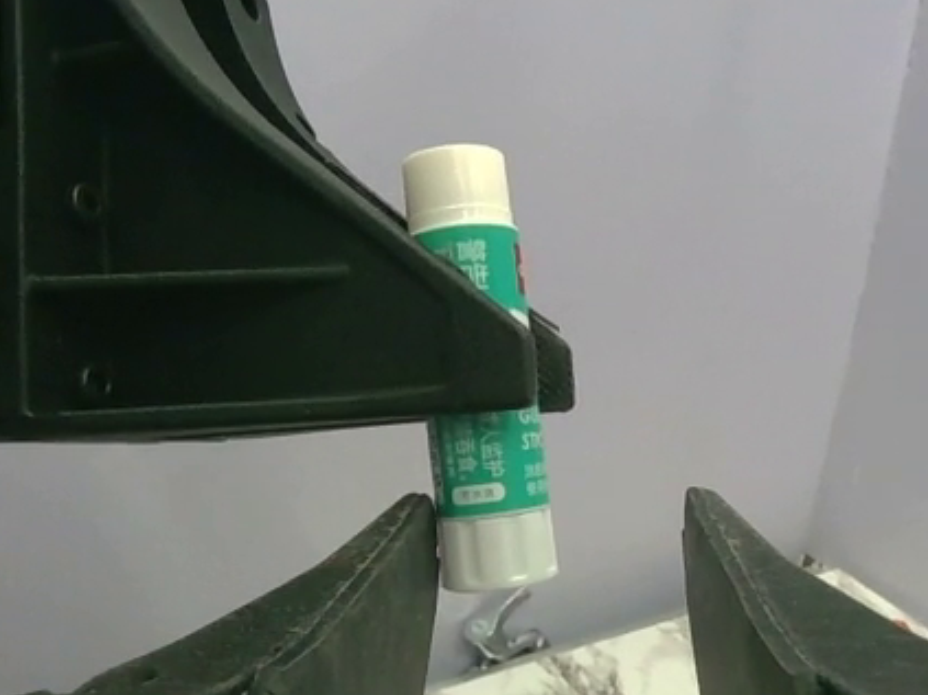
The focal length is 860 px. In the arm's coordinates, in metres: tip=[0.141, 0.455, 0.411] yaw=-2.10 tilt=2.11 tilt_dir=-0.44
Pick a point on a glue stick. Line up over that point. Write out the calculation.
Glue stick: pixel (485, 454)
Going straight down, the gripper lands at: (558, 513)
Offset right in the image ~ -0.013 m
Offset up in the image ~ -0.007 m (measured in the arm's xy plane; from this camera angle, the point appears above the landing spot)
Image right, in the arm's axes = (cos(yaw), sin(yaw)) = (cos(-2.10), sin(-2.10)) = (-0.505, -0.863)
Image up, in the arm's axes = (-sin(yaw), cos(yaw)) = (0.863, -0.505)
Move = offset right * image right + offset up * image up = -0.013 * (-0.505, -0.863) + (-0.007) * (0.863, -0.505) = (0.001, 0.015) m
Target = tip + move = (0.141, 0.455) + (0.001, 0.015) = (0.142, 0.470) m
Distance to move = sqrt(0.001**2 + 0.015**2) = 0.015 m
Lined up to begin with (within 0.02 m)? 0.015 < 0.02, so yes
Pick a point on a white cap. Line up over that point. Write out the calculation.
White cap: pixel (450, 180)
Going straight down, the gripper lands at: (558, 513)
Offset right in the image ~ -0.025 m
Offset up in the image ~ 0.011 m
Image right, in the arm's axes = (cos(yaw), sin(yaw)) = (cos(-2.10), sin(-2.10)) = (-0.505, -0.863)
Image up, in the arm's axes = (-sin(yaw), cos(yaw)) = (0.863, -0.505)
Move = offset right * image right + offset up * image up = -0.025 * (-0.505, -0.863) + 0.011 * (0.863, -0.505) = (0.022, 0.016) m
Target = tip + move = (0.141, 0.455) + (0.022, 0.016) = (0.163, 0.471) m
Distance to move = sqrt(0.022**2 + 0.016**2) = 0.027 m
Lined up to begin with (within 0.02 m)? 0.027 >= 0.02, so no
